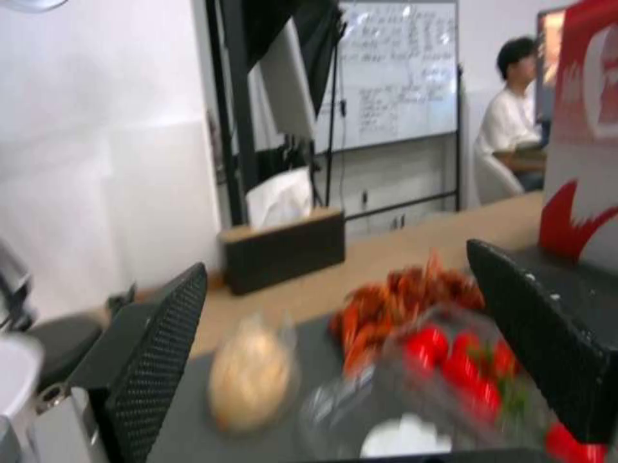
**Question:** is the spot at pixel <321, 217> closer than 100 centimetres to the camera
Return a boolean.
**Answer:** true

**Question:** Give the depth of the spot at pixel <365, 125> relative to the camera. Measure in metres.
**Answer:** approx. 2.623 metres

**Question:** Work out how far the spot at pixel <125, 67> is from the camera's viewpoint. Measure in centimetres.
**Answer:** approx. 51.4 centimetres

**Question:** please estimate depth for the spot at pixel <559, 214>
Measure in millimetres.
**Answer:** approx. 492 millimetres

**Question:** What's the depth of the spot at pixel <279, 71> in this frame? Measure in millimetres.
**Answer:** approx. 1241 millimetres

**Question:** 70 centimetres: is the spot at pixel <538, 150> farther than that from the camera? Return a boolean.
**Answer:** true

